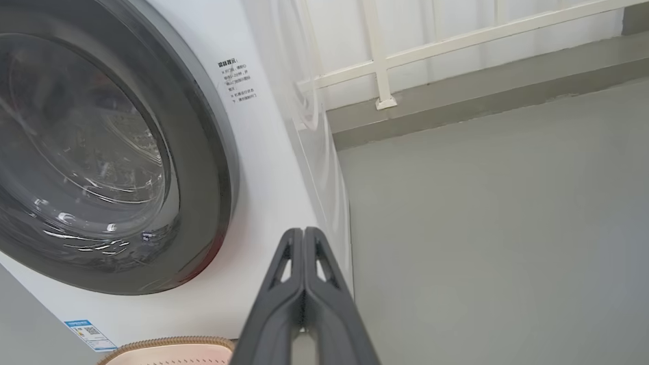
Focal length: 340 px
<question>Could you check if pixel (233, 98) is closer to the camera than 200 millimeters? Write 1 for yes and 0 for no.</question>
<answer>0</answer>
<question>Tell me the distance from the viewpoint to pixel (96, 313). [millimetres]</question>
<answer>Its depth is about 589 millimeters.</answer>
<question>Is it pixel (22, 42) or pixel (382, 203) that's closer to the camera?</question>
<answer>Pixel (22, 42) is closest.</answer>
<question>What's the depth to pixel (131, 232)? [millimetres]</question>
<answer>Roughly 478 millimeters.</answer>
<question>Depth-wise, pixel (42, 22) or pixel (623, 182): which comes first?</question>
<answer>Pixel (42, 22), by the look of it.</answer>
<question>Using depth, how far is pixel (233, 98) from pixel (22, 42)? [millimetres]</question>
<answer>approx 246 millimeters</answer>
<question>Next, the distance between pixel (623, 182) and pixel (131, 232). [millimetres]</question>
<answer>roughly 923 millimeters</answer>
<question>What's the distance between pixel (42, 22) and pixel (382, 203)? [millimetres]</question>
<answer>My estimate is 747 millimeters.</answer>
